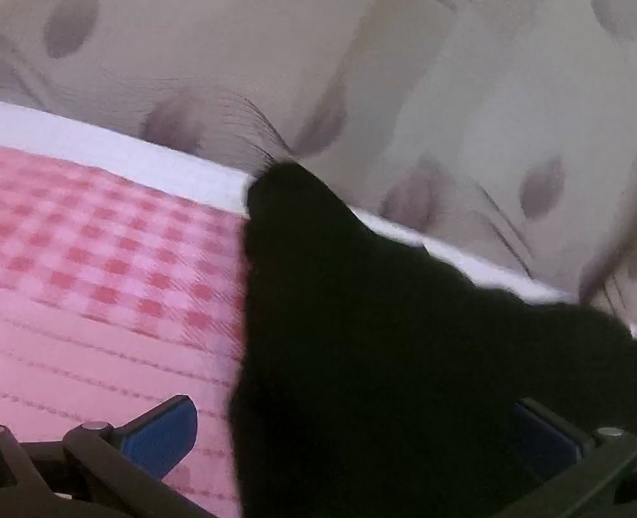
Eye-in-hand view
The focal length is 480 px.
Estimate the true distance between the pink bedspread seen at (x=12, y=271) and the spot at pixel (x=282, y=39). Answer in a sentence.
As the crow flies, the pink bedspread seen at (x=12, y=271) to the spot at pixel (x=282, y=39) is 28.5 centimetres.

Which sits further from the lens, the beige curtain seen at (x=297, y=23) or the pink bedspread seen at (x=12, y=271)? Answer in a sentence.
Comparing the pink bedspread seen at (x=12, y=271) with the beige curtain seen at (x=297, y=23), the object at greater depth is the beige curtain.

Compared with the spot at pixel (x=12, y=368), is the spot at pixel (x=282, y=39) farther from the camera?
yes

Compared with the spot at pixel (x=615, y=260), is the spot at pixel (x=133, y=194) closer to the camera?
yes

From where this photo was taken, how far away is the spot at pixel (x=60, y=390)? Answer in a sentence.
The z-distance from the camera to the spot at pixel (x=60, y=390) is 17.3 centimetres.

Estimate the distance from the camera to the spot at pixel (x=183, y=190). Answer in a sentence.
The distance between the lens and the spot at pixel (x=183, y=190) is 36.5 centimetres.

